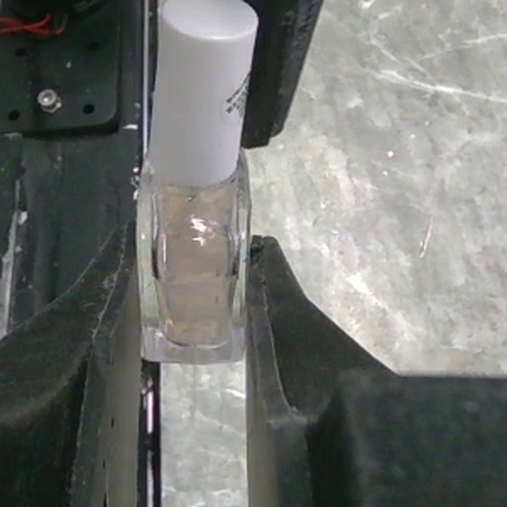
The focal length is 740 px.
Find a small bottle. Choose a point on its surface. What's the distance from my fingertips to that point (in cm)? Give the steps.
Where the fingertips would meet: at (201, 251), depth ≈ 14.9 cm
Small bottle: at (193, 195), depth ≈ 12.6 cm
Forward = object depth - fingertip depth = 12.6 - 14.9 = -2.3 cm
Right of the fingertips ≈ 0.0 cm
Down from the fingertips ≈ -1.2 cm
Straight-line distance = sqrt(forward^2 + right^2 + down^2) = sqrt((-2.3)^2 + 0.0^2 + (-1.2)^2) = 2.6 cm
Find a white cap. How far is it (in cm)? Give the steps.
Position in the image: (208, 19)
Edges: (153, 83), (246, 94)
Apparent span = sqrt((246 - 153)^2 + (94 - 83)^2) = 94 px
True span ≈ 1.5 cm
Depth = focal length * true span / apparent span = 740 * 1.5 / 94 = 11.8 cm
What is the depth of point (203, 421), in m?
0.032
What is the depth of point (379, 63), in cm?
39.4
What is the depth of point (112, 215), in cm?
36.6
